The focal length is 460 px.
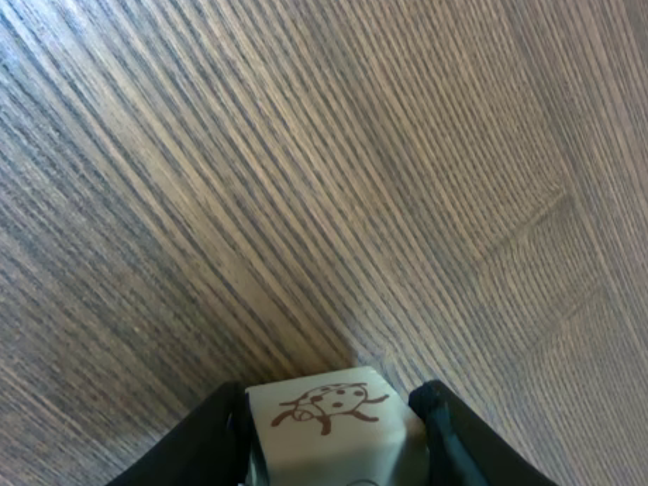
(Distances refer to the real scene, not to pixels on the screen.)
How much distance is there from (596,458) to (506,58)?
14.4cm

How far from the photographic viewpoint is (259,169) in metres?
0.098

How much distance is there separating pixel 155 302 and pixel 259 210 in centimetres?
2.8

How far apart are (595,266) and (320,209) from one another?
3.91 inches

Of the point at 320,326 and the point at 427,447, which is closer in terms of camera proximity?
the point at 427,447

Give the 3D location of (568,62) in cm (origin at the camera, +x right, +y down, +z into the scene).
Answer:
(7.0, -5.2, 12.8)

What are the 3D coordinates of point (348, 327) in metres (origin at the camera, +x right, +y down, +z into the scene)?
(0.006, 0.021, 0.112)

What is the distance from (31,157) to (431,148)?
0.086 m

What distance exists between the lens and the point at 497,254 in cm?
12.8

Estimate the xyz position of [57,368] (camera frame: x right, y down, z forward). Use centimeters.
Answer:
(-5.1, 2.4, 8.8)

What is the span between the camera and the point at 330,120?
4.04 inches

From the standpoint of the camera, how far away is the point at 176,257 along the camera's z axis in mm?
94

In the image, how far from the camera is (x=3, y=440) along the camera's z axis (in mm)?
86

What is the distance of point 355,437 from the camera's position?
8.1cm

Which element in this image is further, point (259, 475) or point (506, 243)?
point (506, 243)

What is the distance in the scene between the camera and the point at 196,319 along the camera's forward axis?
0.097 meters

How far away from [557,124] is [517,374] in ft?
0.248

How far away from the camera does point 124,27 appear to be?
0.277 feet

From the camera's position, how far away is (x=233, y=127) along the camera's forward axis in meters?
0.095

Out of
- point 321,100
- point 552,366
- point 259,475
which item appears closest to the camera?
point 259,475

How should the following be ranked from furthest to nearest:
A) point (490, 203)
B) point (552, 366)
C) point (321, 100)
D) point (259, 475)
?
point (552, 366) → point (490, 203) → point (321, 100) → point (259, 475)

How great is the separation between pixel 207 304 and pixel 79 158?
37 mm

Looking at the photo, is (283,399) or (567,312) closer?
(283,399)
